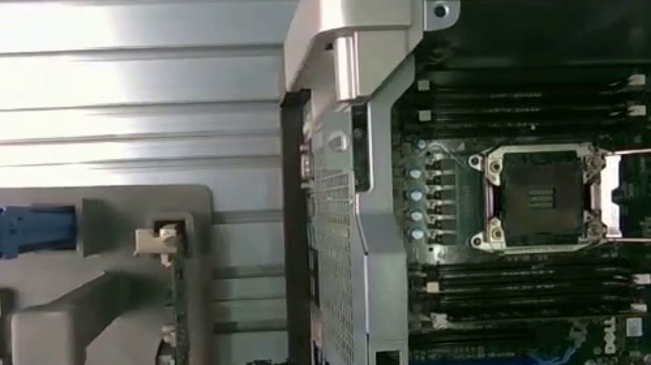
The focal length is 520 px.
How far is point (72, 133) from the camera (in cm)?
36.6
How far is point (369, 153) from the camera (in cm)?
21.8
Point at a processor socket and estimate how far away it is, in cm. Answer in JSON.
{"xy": [543, 202], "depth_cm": 35.6}
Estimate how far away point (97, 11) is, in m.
0.36
